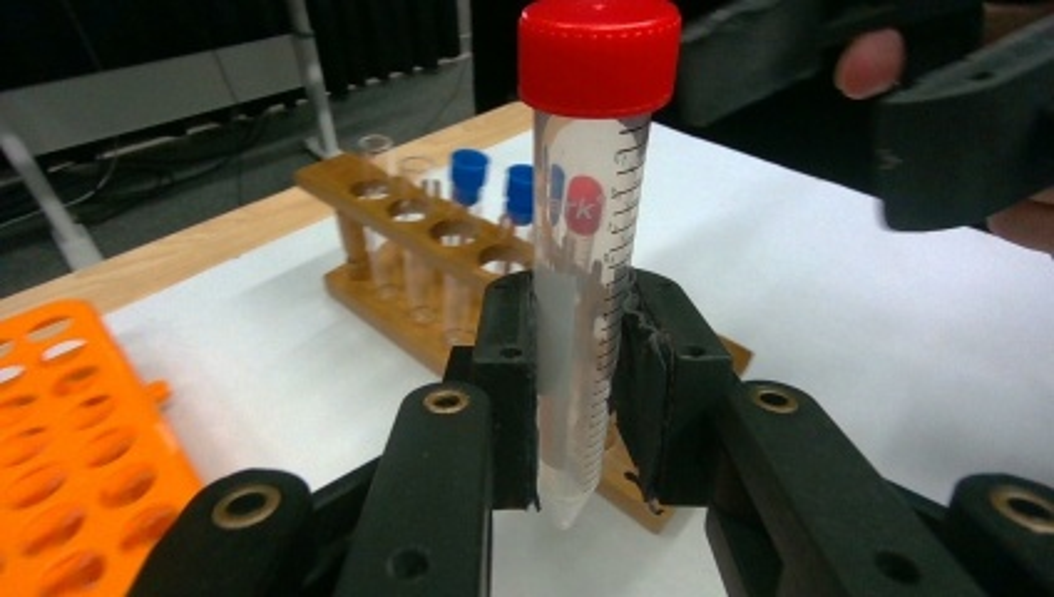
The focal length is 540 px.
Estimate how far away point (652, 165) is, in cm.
48.2
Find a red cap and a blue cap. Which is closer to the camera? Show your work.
Red cap: pixel (597, 43), depth: about 5.8 cm
Blue cap: pixel (471, 160), depth: about 22.3 cm
Depths: 5.8 < 22.3
Answer: red cap
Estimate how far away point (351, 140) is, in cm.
194.9
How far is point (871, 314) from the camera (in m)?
0.34
